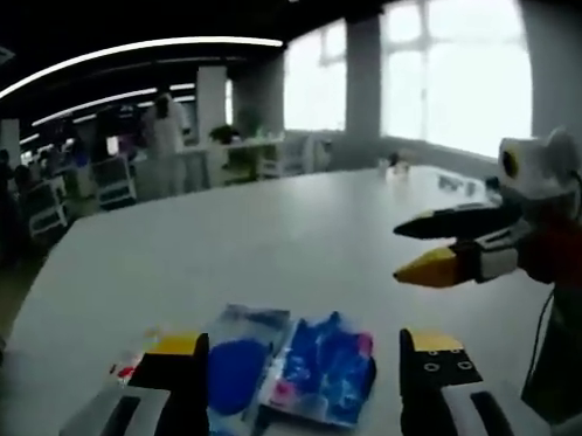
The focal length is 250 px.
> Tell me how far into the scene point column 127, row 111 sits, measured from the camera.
247.9 centimeters.
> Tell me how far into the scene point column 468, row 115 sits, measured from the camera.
172.5 centimeters.
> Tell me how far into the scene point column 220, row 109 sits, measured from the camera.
525.6 centimeters.
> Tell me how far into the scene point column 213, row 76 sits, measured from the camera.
485.2 centimeters.
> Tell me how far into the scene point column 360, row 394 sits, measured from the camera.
20.3 centimeters.
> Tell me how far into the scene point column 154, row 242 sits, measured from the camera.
59.3 centimeters.
